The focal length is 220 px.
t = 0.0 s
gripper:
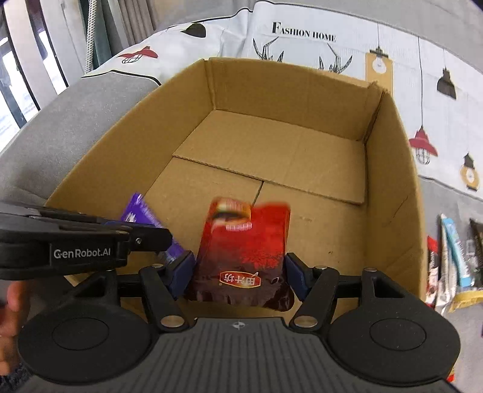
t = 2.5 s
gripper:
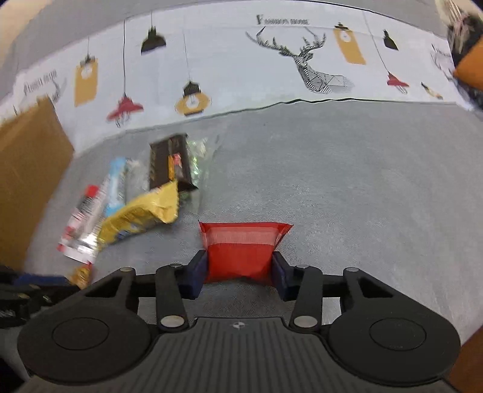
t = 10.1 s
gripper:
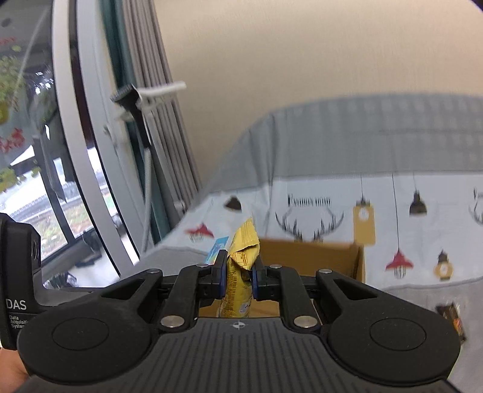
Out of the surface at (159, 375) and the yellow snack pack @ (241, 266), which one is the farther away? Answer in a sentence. Of the two, the surface at (159, 375) and the yellow snack pack @ (241, 266), the farther is the yellow snack pack @ (241, 266).
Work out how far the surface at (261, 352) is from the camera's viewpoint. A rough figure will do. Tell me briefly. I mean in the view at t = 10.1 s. The camera depth at the surface at (261, 352) is 2 inches.
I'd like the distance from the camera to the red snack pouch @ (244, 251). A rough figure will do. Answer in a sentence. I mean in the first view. The red snack pouch @ (244, 251) appears at a camera distance of 5 inches.
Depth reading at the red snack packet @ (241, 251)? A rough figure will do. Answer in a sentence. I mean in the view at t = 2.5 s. The red snack packet @ (241, 251) is at a depth of 5 inches.
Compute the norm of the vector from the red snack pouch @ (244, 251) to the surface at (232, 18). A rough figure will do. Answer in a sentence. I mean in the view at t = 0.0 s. The vector from the red snack pouch @ (244, 251) to the surface at (232, 18) has a length of 20 inches.
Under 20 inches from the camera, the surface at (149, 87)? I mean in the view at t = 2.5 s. yes
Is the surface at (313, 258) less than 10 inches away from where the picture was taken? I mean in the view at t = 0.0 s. yes
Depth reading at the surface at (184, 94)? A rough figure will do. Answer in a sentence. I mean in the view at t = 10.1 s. Measured from the camera, the surface at (184, 94) is 40 inches away.
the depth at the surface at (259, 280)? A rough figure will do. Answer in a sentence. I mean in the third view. The surface at (259, 280) lies at roughly 4 inches from the camera.
